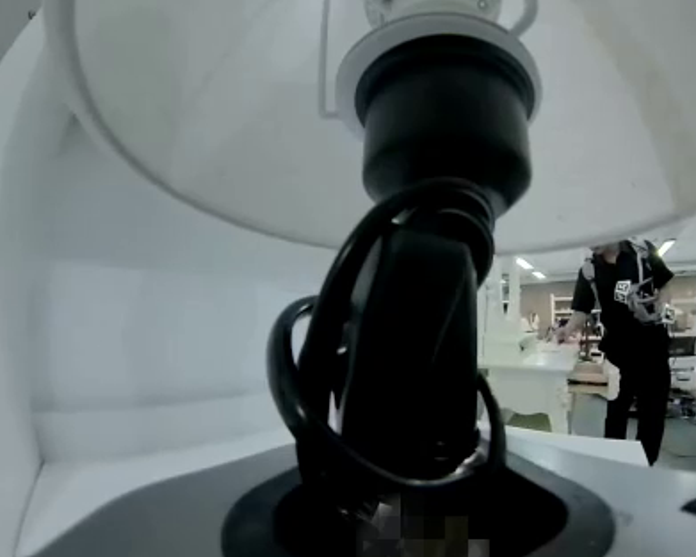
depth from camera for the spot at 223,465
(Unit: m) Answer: About 0.336 meters.
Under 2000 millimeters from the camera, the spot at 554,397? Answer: yes
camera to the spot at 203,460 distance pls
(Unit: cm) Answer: It's 34.4 centimeters away.
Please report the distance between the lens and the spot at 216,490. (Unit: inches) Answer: Looks like 10.9 inches.
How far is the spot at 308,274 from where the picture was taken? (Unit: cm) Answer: The spot at 308,274 sits about 58.9 centimeters away.
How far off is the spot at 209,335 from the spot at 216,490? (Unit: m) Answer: They're about 0.240 meters apart.
